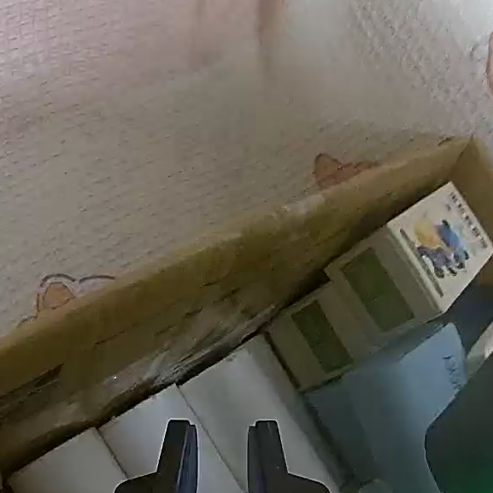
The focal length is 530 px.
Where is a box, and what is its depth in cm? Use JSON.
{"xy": [402, 275], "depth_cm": 22.7}
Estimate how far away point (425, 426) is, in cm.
22.1
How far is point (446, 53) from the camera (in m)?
0.277
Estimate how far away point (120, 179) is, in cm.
36.1
